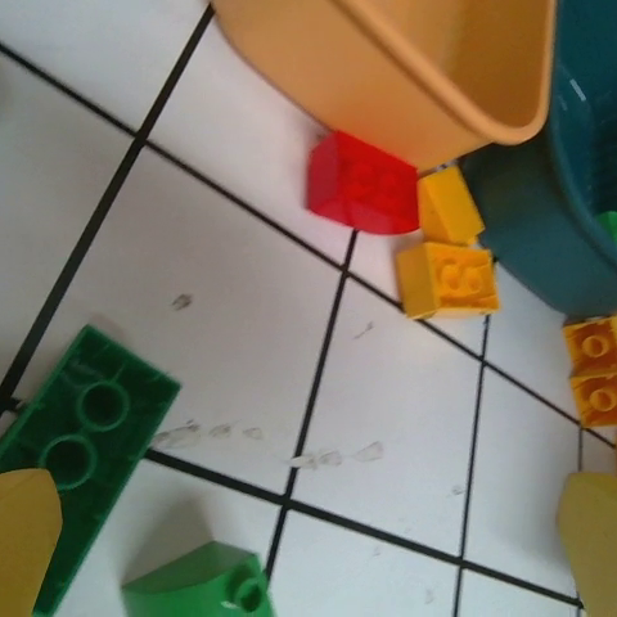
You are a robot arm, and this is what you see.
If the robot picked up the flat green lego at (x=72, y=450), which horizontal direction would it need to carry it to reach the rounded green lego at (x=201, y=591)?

Right.

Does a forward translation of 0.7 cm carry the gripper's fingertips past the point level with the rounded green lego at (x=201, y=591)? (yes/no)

No.

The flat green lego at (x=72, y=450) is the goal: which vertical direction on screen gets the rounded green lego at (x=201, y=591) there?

Up.

